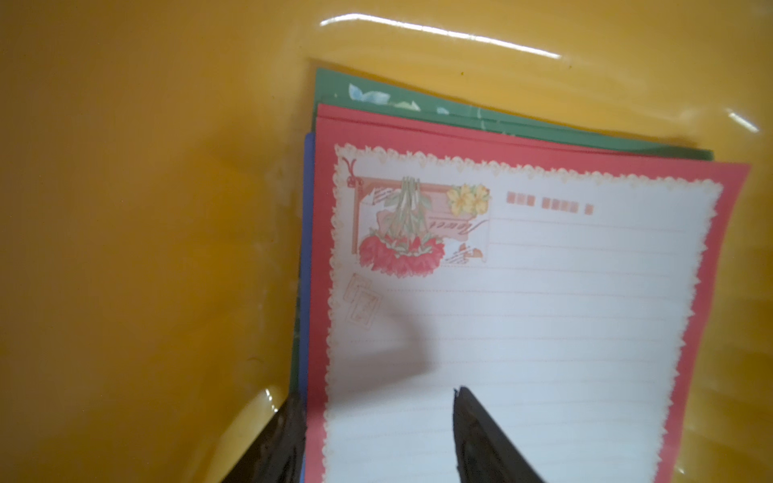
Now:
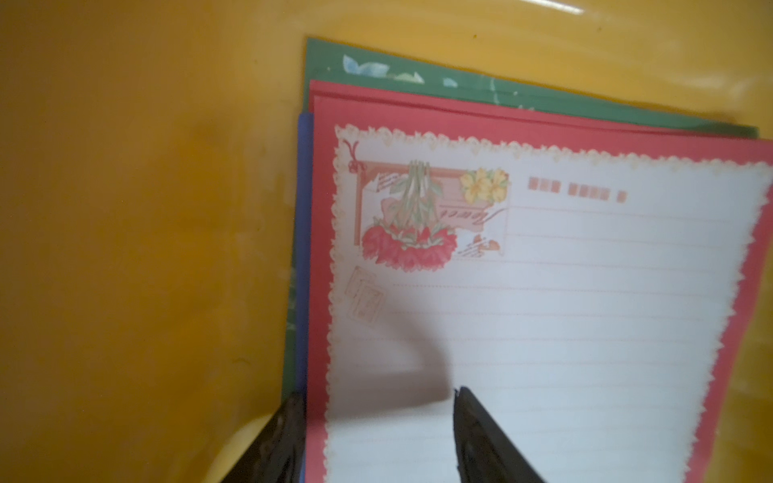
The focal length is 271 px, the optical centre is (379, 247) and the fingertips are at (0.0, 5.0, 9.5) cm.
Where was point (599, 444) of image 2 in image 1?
[582, 439]
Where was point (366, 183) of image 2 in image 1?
[363, 197]
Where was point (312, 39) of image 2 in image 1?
[321, 69]
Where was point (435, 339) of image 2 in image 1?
[425, 339]
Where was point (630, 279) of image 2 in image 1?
[599, 283]
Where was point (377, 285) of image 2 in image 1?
[372, 291]
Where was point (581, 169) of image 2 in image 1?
[552, 185]
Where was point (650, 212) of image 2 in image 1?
[615, 223]
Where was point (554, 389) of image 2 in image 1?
[539, 386]
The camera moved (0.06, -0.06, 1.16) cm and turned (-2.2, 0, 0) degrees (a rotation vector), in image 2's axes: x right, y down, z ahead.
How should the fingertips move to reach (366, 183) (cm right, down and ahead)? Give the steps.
Match in image 1: (363, 197)
Lens distortion: small
Corrected for the turn = (363, 197) rotated by (2.2, 0, 0) degrees = (363, 186)
Disparity in x = 363 - 366 = -3 px, too small to triangulate
Estimated depth ~ 8.6 cm
Right of the camera = (x - centre x) * depth / focal length = (366 - 379) * 8.6 / 271 = -0.4 cm
Down from the camera = (y - centre y) * depth / focal length = (183 - 247) * 8.6 / 271 = -2.0 cm
From the fingertips = (right, down, depth) - fingertips = (-0.4, -2.0, 8.6) - (0.0, 5.0, 9.5) = (-0.4, -7.0, -0.9) cm
Would the fingertips close on that exact spot? no
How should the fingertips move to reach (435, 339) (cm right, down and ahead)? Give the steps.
Match in image 1: (425, 339)
Lens distortion: small, but non-square pixels can throw off triangulation
Estimated depth ~ 9.6 cm
Right of the camera ~ 2.0 cm
Down from the camera ~ 3.1 cm
From the fingertips = (right, down, depth) - fingertips = (2.0, 3.1, 9.6) - (0.0, 5.0, 9.5) = (2.0, -1.9, 0.1) cm
Would the fingertips close on that exact spot? maybe
